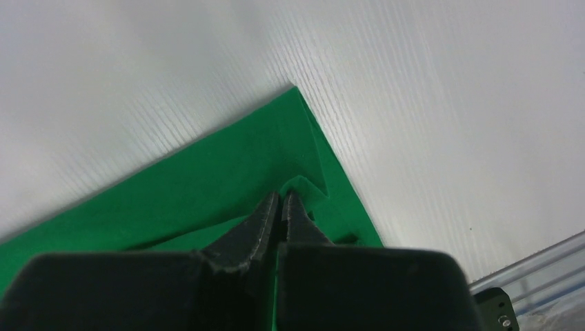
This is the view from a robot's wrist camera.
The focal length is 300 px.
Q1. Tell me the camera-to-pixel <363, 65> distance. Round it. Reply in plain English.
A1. Around 21 cm.

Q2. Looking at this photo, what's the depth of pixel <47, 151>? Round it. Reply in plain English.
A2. It's about 20 cm away.

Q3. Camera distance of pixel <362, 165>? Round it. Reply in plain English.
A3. Its depth is about 23 cm.

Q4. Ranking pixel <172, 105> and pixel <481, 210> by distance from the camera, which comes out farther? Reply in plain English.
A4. Pixel <481, 210>, by depth.

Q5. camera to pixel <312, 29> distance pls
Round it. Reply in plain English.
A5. Roughly 19 cm.

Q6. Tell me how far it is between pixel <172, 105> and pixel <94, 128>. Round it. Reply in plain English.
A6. About 6 cm apart.

